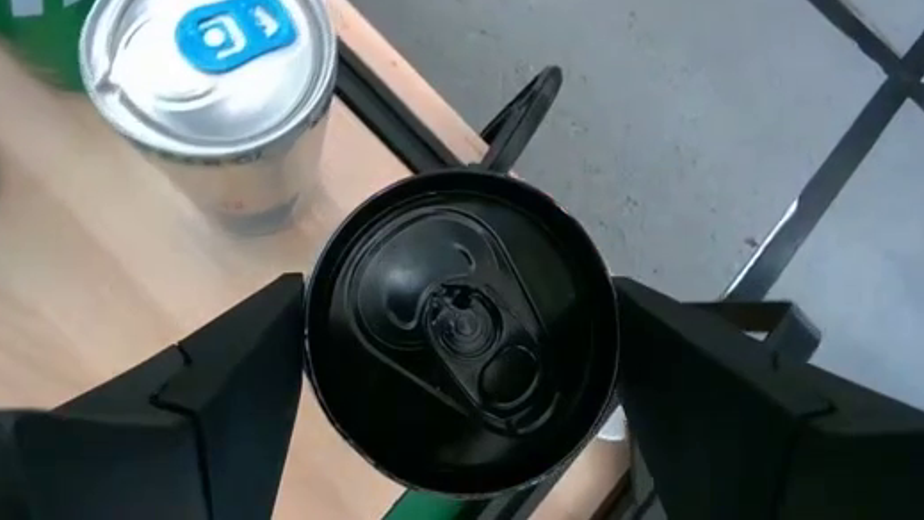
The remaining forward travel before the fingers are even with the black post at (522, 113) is 19.2 centimeters.
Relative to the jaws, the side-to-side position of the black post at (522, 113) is 4.9 centimeters to the right.
